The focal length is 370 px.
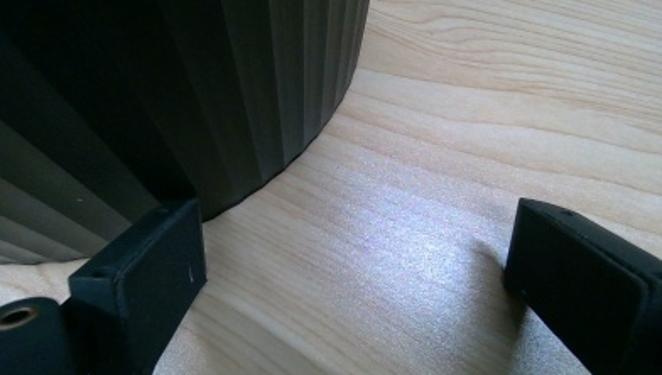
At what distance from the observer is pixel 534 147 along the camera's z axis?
0.402 ft

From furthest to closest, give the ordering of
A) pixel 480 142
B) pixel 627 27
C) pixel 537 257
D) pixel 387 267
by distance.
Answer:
pixel 627 27, pixel 480 142, pixel 387 267, pixel 537 257

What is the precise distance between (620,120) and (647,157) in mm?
15

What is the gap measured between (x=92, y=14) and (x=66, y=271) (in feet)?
0.253

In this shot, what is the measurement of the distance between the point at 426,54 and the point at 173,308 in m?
0.124

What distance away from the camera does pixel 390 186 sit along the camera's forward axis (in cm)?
11.5

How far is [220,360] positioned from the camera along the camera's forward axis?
0.297 ft

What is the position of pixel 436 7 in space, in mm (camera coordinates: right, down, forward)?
(44, -76, 156)

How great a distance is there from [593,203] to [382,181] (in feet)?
0.211

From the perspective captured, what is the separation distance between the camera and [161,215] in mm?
72

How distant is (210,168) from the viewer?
0.076 meters

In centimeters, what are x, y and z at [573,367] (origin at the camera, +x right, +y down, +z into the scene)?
(6.0, 4.5, 9.1)

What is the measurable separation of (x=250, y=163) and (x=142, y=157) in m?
0.026

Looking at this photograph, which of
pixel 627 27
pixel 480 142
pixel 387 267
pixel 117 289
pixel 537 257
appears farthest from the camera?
pixel 627 27

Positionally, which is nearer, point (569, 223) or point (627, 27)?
point (569, 223)

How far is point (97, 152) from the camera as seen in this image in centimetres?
6.4

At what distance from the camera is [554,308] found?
0.076m

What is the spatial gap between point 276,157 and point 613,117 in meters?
0.118

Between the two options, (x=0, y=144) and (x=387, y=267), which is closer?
(x=0, y=144)

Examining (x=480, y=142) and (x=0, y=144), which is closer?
(x=0, y=144)

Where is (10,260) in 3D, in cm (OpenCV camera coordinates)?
(-9.0, 2.1, 10.0)

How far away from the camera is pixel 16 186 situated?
0.064m

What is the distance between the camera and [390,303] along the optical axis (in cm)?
9.8
